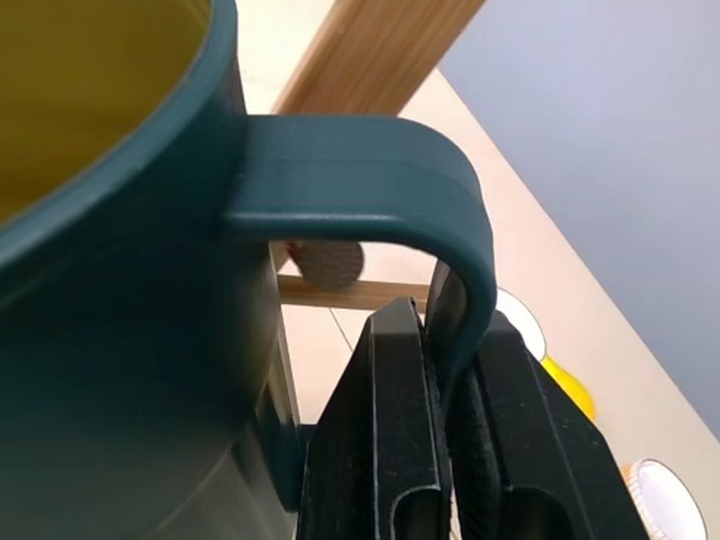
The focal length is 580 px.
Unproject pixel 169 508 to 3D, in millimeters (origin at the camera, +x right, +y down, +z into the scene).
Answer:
(-23, 29, 70)

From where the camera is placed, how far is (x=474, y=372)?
0.227 feet

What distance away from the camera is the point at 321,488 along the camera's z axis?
0.06 m

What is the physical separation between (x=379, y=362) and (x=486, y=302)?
0.02 meters

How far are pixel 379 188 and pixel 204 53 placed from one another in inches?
0.83

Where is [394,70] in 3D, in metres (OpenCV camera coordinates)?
(0.007, -0.042, 0.124)

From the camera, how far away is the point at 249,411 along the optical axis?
0.234ft

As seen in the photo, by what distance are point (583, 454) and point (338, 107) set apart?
9.3 centimetres

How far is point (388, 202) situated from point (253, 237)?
0.55 inches

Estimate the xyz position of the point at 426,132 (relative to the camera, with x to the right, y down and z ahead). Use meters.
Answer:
(0.008, -0.016, 0.066)

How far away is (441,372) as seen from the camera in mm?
71

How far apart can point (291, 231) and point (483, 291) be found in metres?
0.02

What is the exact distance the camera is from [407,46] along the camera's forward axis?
0.12 metres

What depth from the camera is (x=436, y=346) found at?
0.07m

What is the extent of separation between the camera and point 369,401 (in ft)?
0.22

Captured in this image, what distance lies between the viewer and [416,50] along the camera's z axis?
0.396ft

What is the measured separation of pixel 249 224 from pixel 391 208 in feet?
0.05

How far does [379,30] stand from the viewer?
11.7 centimetres
